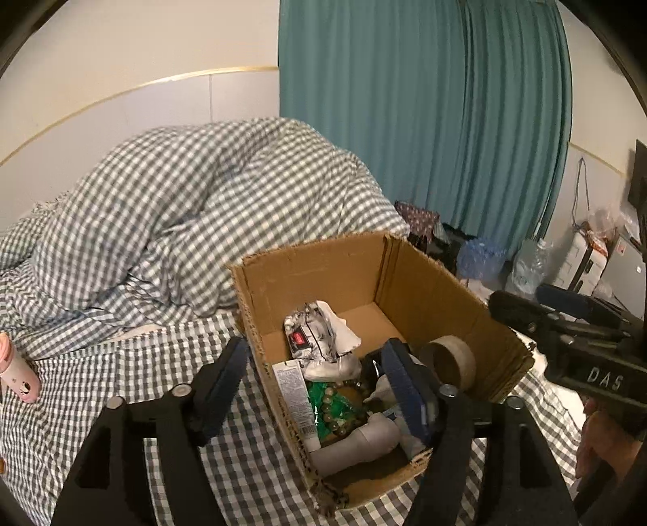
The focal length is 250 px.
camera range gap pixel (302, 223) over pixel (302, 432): 7.2in
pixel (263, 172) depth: 16.1in
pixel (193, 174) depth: 13.5in
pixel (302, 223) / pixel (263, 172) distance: 4.6in
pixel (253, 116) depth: 38.9in
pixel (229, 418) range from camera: 10.6in
